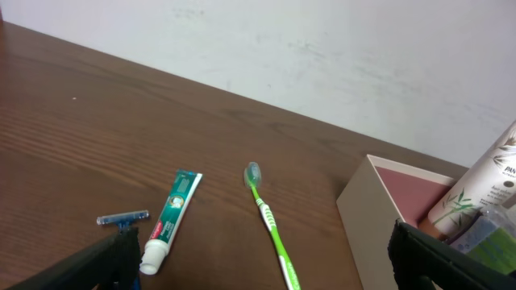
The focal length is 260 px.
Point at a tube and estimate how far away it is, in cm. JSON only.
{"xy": [187, 180], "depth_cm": 33.0}
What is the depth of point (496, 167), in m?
0.313
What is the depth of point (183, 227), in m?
0.280
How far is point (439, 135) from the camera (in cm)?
63.8
